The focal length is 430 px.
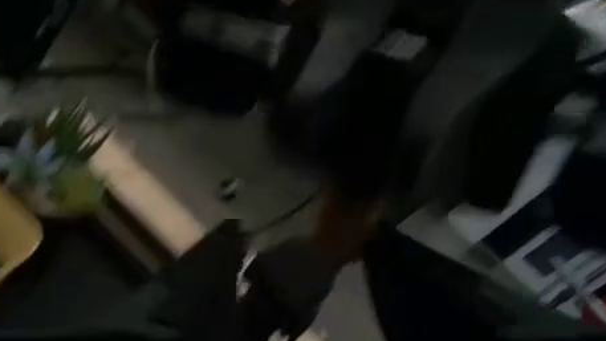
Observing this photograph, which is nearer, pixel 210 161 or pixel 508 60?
pixel 508 60

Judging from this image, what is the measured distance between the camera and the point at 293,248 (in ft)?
1.501

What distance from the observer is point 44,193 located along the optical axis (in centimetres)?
36.8

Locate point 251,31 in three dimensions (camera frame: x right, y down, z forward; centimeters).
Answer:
(-1.8, -4.9, 14.8)

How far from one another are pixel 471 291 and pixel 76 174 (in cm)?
41.3

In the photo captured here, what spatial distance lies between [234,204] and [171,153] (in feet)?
1.538

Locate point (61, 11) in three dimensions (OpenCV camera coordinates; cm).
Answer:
(-116.0, -76.6, 194.0)

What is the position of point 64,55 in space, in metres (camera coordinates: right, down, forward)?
(-1.417, -0.685, 2.404)

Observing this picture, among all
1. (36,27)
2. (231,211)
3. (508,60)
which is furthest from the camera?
(231,211)

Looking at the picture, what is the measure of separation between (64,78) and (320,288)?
2.310 metres

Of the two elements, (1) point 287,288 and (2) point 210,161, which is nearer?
(1) point 287,288

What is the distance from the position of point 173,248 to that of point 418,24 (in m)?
0.490

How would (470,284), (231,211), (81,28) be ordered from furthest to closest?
1. (81,28)
2. (231,211)
3. (470,284)

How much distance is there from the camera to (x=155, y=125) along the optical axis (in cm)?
254.2

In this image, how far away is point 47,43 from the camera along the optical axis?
1.997 m

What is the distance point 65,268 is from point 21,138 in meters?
0.141

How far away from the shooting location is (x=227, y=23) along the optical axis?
0.147 metres

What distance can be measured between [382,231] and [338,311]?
248.2 cm

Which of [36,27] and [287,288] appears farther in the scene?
[36,27]

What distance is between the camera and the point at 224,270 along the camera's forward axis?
0.261ft

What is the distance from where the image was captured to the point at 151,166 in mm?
2182

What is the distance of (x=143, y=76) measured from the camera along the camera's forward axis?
295.0cm

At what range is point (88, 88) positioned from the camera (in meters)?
2.331
